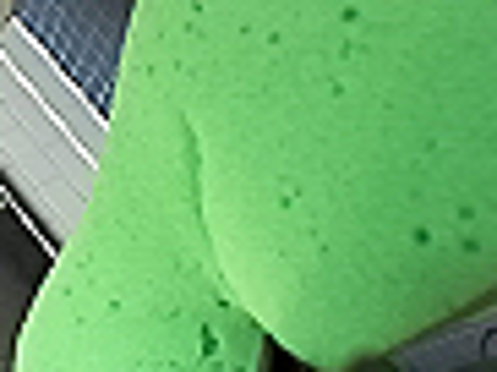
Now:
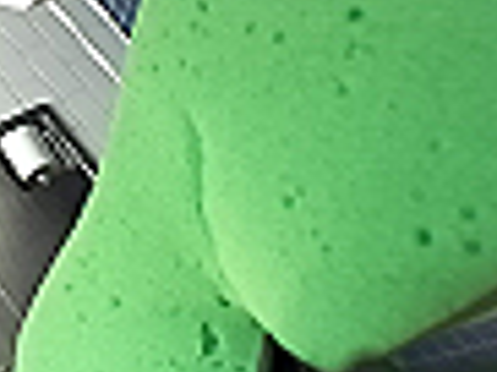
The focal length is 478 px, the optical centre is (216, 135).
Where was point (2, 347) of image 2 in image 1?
out of view
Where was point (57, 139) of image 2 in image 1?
out of view
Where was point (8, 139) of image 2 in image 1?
out of view
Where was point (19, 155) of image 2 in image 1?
out of view
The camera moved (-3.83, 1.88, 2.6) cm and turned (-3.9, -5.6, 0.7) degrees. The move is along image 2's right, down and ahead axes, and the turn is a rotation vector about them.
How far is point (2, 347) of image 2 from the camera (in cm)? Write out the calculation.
Match in image 1: out of view, so can't triangulate
Estimated depth ≈ 83.7 cm
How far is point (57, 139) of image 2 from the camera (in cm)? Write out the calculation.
Match in image 1: out of view, so can't triangulate
Estimated depth ≈ 105.1 cm
